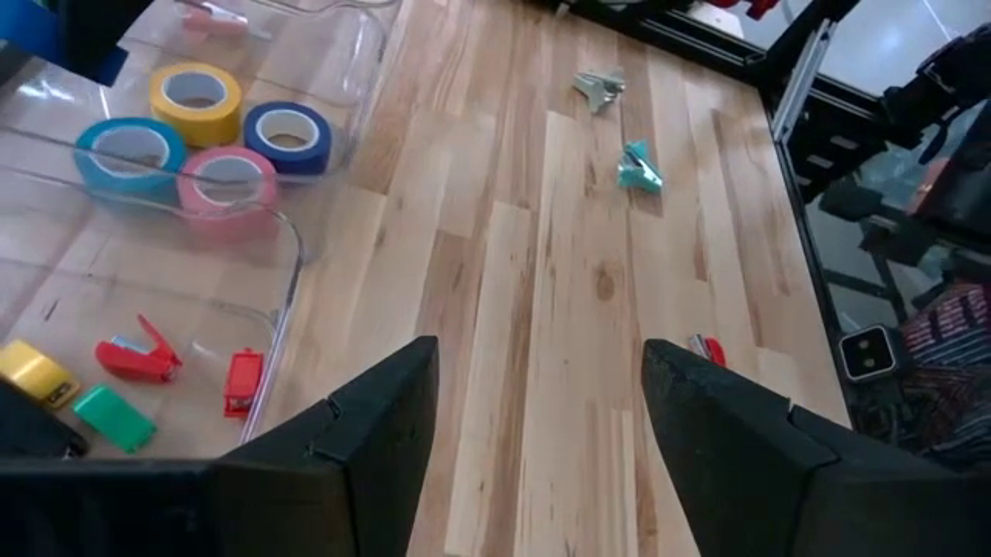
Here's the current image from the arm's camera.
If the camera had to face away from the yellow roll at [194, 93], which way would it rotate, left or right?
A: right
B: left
A
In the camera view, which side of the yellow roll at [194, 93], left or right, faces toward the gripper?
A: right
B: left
A
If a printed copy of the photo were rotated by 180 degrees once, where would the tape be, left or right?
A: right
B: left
A
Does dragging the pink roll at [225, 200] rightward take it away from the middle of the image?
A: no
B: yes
A
